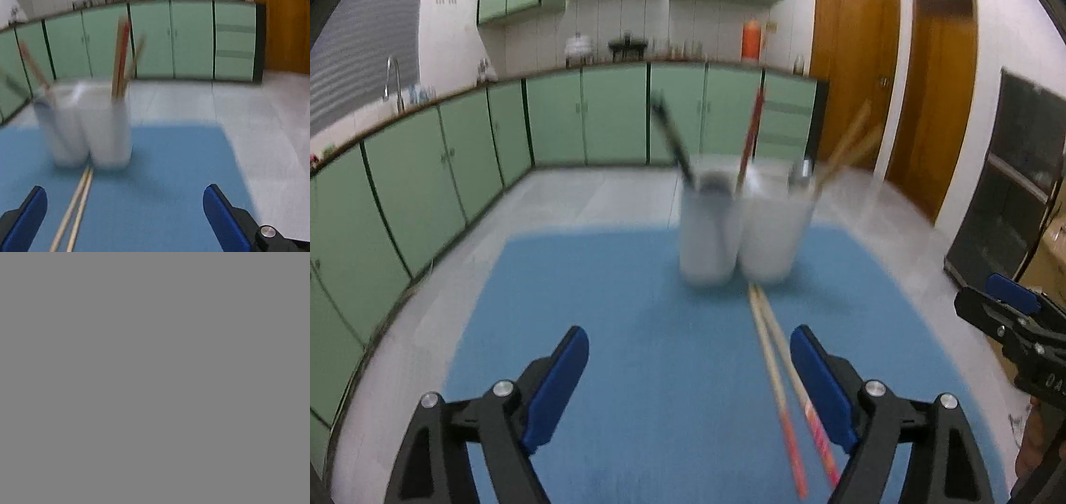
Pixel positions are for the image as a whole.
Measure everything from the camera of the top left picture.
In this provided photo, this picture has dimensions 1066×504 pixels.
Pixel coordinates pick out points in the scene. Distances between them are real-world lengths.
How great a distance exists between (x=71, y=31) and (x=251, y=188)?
2.025m

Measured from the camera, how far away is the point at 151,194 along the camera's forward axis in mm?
298

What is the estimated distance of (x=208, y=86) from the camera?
1.939 metres

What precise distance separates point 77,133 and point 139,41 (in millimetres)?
1752

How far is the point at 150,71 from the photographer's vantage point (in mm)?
2041

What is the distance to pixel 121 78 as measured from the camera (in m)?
0.264

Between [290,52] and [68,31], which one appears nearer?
[68,31]

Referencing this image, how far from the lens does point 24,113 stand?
1.684 meters

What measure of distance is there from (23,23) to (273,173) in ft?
7.486

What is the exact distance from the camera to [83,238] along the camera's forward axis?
234 millimetres

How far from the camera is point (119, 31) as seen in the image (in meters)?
0.218

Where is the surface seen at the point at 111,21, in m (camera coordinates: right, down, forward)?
(-0.378, -0.964, 1.822)

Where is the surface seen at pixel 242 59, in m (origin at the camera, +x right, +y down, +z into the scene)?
(0.804, -0.592, 1.803)

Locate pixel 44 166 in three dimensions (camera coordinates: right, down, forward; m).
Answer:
(-0.196, 0.074, 0.350)

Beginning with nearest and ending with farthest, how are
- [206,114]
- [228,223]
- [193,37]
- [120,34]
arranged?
[228,223], [120,34], [206,114], [193,37]

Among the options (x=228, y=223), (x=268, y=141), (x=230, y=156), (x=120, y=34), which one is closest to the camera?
(x=228, y=223)

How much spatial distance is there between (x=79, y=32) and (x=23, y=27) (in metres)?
0.562

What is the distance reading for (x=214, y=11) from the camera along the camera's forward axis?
1631mm

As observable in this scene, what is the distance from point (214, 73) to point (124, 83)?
5.943 feet

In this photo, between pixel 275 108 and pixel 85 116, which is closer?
pixel 85 116

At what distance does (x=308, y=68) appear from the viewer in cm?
219.4

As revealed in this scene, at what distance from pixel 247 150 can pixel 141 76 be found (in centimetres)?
128.8

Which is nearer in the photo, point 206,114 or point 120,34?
point 120,34
